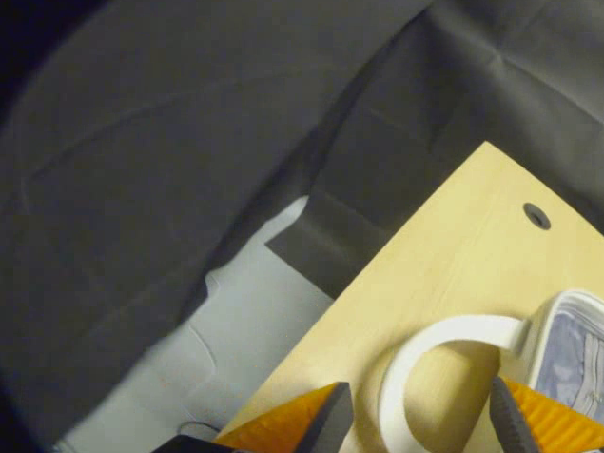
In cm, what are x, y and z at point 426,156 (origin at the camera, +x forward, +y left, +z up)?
(88.8, -37.7, 26.2)

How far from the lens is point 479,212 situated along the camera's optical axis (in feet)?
1.292

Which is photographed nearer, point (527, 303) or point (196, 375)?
point (527, 303)

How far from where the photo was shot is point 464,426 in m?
0.180

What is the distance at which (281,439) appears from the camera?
0.087m

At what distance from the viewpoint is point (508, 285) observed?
0.303m

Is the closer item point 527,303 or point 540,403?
point 540,403

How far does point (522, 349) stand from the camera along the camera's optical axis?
18.0 centimetres

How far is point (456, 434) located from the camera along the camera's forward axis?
0.175m

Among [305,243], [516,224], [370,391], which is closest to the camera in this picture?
[370,391]

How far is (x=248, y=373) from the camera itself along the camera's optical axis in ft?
2.771

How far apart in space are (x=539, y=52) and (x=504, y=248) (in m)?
0.646

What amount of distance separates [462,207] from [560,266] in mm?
200

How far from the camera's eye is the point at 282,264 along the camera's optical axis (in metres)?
1.097

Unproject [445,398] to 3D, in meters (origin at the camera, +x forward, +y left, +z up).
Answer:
(0.201, -0.110, -0.169)

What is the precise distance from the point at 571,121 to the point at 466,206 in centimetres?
51.4

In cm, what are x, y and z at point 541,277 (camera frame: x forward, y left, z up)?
(32.0, -32.8, -7.7)

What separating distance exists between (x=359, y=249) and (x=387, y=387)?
0.994 metres

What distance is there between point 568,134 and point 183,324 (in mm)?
1301

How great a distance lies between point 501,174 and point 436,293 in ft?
1.211

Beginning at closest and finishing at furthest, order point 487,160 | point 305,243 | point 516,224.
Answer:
point 516,224
point 487,160
point 305,243

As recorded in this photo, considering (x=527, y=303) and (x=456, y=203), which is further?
(x=456, y=203)

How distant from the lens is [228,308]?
3.195 ft
